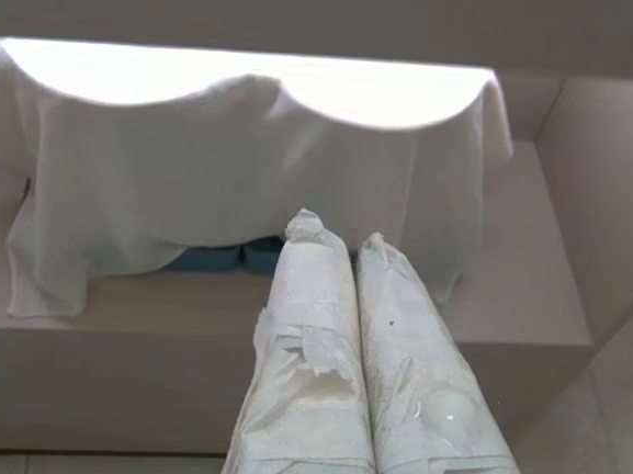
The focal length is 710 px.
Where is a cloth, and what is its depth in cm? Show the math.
Position in the image: (178, 144)
Opposite edges: (33, 177), (483, 177)
Size in the image = 483 - 33 = 450 px
Physical size ~ 47.1 cm
Depth = focal length * physical size / size in the image = 710 * 47.1 / 450 = 74.3 cm
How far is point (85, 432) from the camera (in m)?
1.050
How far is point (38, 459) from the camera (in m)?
1.113
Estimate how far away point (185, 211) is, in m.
0.765
